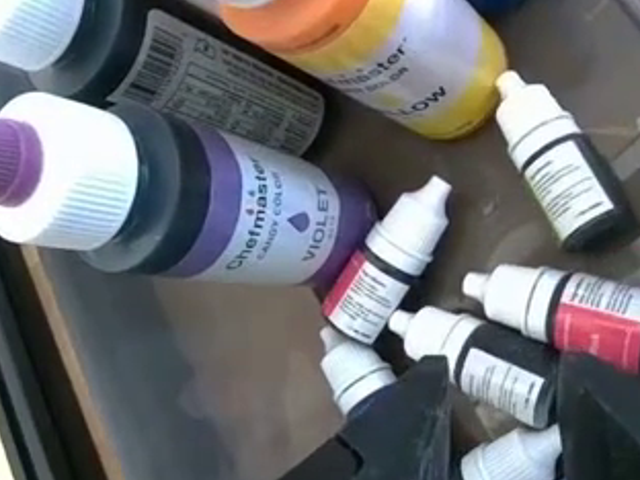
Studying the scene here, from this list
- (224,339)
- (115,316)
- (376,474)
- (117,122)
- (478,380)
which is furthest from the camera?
(115,316)

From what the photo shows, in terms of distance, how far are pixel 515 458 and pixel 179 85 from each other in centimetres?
12.0

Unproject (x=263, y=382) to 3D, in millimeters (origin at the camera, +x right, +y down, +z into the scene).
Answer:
(-17, 46, 217)

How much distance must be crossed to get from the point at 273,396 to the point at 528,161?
112 millimetres

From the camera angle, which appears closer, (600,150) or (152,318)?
(600,150)

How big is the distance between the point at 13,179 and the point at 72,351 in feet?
0.51

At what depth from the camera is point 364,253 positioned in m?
0.18

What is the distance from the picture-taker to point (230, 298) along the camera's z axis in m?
0.23

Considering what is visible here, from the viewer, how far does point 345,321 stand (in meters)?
0.18

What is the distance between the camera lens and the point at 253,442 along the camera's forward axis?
21.7 cm

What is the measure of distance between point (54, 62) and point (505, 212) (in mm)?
114

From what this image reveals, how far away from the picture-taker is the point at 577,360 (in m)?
0.10

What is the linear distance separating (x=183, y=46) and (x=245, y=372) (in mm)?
106

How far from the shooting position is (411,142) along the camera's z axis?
194 millimetres

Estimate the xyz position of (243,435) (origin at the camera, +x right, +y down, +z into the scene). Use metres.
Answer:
(-0.024, 0.064, 0.220)

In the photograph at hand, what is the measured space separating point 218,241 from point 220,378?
3.63 inches

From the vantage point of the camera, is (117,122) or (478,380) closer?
(117,122)

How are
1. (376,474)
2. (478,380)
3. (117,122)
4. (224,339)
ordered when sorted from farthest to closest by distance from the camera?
(224,339) → (478,380) → (117,122) → (376,474)

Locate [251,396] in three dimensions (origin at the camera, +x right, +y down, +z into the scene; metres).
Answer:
(-0.022, 0.051, 0.219)

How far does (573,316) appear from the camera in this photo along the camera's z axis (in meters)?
0.14

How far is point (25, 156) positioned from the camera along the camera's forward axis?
124 mm

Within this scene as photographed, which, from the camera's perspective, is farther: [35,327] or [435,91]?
[35,327]

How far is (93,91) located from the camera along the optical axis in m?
0.16
